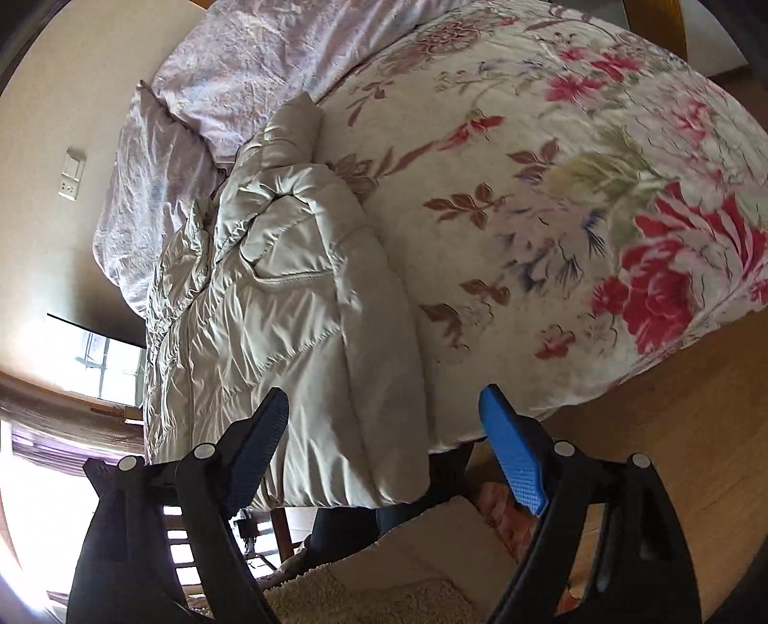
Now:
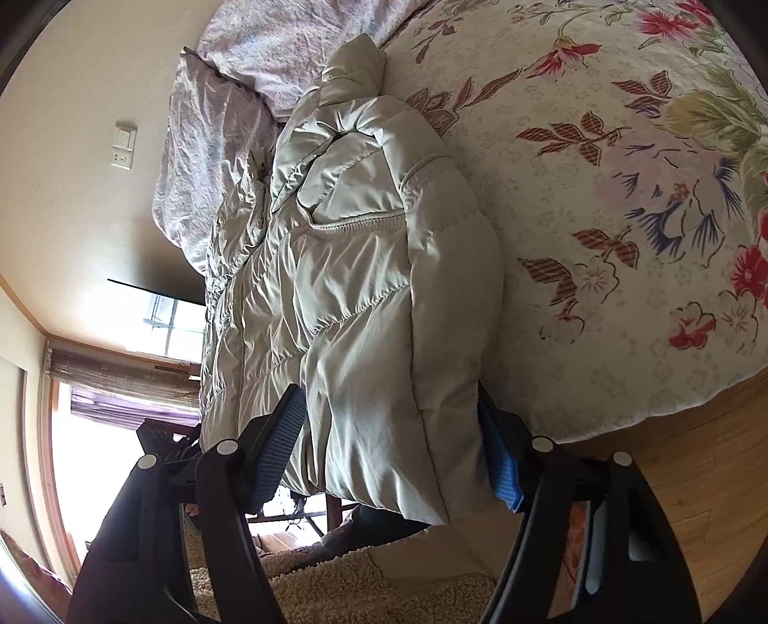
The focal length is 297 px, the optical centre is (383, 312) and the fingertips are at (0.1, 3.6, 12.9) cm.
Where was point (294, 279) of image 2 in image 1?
[242, 324]
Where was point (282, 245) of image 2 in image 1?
[227, 293]
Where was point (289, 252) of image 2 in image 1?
[235, 300]
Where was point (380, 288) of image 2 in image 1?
[319, 333]
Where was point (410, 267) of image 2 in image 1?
[340, 317]
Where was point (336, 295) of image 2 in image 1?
[282, 338]
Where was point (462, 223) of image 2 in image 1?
[379, 284]
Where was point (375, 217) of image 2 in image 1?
[310, 276]
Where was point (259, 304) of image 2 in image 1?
[206, 346]
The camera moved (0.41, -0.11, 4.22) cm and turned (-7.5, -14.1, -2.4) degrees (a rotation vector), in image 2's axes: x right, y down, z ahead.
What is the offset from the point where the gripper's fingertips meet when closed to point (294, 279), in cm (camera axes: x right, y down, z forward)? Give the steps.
Same point in image 1: (242, 324)
Lens distortion: too large to triangulate
Depth ≈ 19.4 cm
Right of the camera ≈ -6.0 cm
Down from the camera ≈ -2.3 cm
Offset = (right, down, depth) - fingertips = (-6.0, -2.3, 19.4) - (0.1, 3.6, 12.9) = (-6.1, -5.9, 6.5) cm
Is that point where the fingertips would close? no
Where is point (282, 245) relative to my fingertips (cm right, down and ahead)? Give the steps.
Same point in image 1: (227, 293)
Lens distortion: too large to triangulate
Depth ≈ 22.4 cm
Right of the camera ≈ -8.1 cm
Down from the camera ≈ -5.4 cm
Offset = (right, down, depth) - fingertips = (-8.1, -5.4, 22.4) - (0.1, 3.6, 12.9) = (-8.2, -9.0, 9.5) cm
Is that point where the fingertips would close? no
